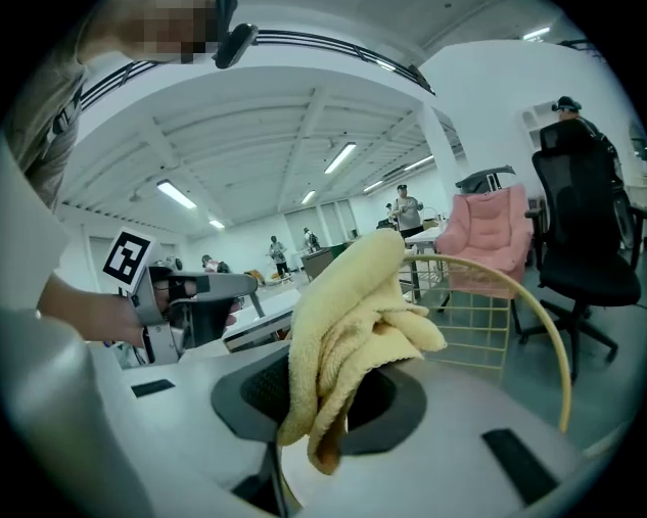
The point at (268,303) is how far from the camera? 3.7 feet
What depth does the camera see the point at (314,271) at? 13.9 feet
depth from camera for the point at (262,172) 9.6 feet
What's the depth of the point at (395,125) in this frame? 7.9 feet
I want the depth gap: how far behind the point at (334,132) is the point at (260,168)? 1.2 feet
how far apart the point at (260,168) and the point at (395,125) 9.6 feet
